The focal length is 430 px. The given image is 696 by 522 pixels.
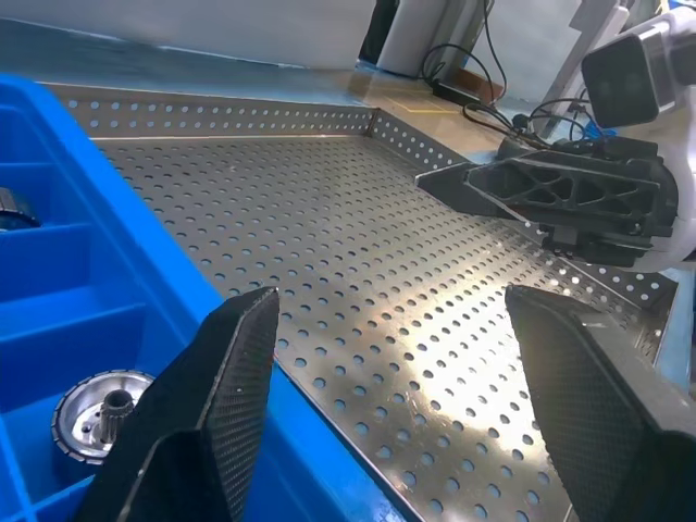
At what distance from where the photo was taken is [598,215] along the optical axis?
0.174 metres

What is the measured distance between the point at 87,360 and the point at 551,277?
376 millimetres

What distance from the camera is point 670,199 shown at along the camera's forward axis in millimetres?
184

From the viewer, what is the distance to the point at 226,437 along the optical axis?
0.065 m

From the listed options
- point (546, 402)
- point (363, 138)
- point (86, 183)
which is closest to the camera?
point (546, 402)

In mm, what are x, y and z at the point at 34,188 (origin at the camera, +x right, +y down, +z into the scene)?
(-154, -38, 206)

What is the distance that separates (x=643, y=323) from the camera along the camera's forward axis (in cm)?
38.0

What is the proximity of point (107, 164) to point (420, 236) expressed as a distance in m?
0.253

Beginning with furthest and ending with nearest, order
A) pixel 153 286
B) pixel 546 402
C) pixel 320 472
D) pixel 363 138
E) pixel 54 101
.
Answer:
pixel 363 138, pixel 54 101, pixel 153 286, pixel 320 472, pixel 546 402

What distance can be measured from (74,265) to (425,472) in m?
0.183

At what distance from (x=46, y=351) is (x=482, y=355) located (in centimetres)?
23.0

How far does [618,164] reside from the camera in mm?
173

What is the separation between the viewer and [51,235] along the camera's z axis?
17.6 cm

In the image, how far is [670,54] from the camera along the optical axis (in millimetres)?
184

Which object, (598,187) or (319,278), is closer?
(598,187)

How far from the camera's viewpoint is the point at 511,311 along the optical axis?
0.322ft

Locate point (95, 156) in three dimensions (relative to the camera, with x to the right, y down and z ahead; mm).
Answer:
(-118, -51, 197)

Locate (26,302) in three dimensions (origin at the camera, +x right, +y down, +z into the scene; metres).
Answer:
(-0.141, 0.017, 0.185)

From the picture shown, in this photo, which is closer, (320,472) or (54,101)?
(320,472)

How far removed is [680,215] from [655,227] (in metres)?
0.022

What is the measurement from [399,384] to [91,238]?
16.5cm

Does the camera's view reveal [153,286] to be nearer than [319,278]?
Yes

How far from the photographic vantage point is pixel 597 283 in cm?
42.1
